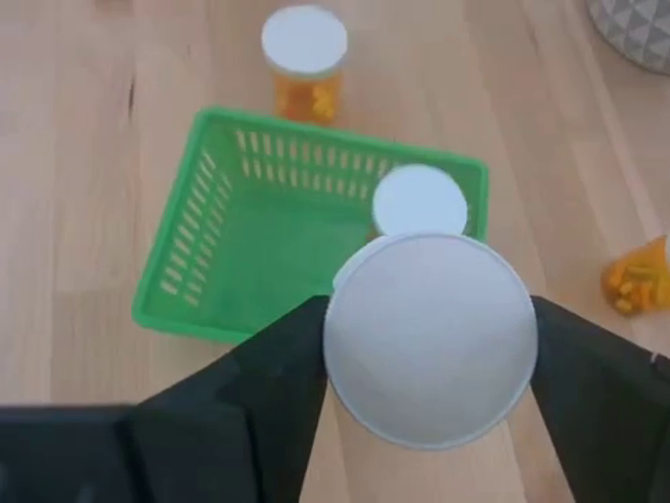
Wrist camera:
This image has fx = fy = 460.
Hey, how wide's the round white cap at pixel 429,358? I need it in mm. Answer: The round white cap at pixel 429,358: about 43 millimeters.
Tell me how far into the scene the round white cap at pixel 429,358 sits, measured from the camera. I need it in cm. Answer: About 9.0 centimeters.
